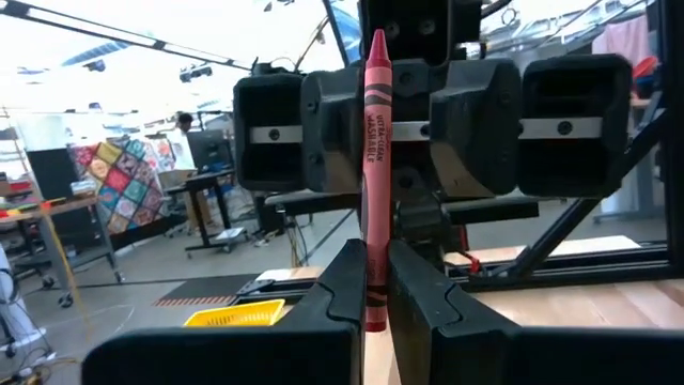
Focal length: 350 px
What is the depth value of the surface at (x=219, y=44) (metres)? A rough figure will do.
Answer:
About 4.04 m.
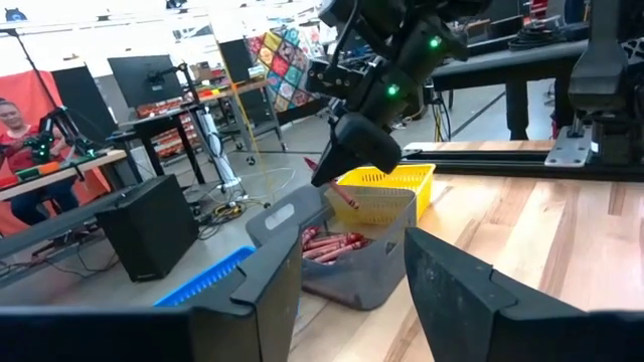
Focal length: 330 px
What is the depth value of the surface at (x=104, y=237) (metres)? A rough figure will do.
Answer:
About 2.60 m.
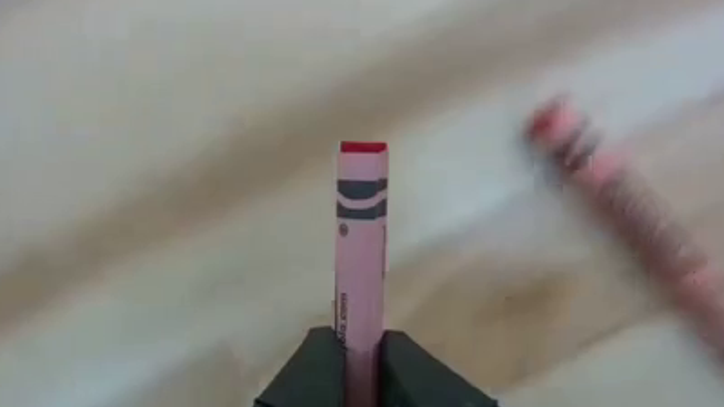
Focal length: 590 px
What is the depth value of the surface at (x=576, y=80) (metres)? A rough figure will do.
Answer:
About 0.14 m.
